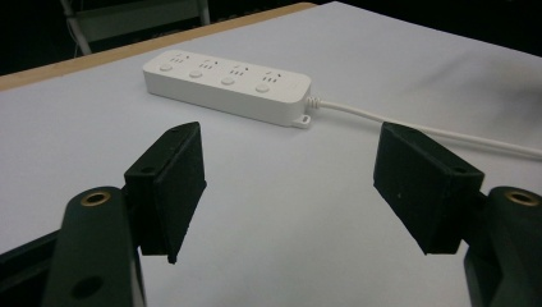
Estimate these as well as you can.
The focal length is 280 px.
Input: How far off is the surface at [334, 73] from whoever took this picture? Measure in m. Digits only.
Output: 0.40
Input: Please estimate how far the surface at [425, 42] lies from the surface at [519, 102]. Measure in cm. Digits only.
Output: 19
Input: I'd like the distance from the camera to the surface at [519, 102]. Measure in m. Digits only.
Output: 0.35
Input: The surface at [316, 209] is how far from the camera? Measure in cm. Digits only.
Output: 23
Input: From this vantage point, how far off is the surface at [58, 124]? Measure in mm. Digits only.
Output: 307
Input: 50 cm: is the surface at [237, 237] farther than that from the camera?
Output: No
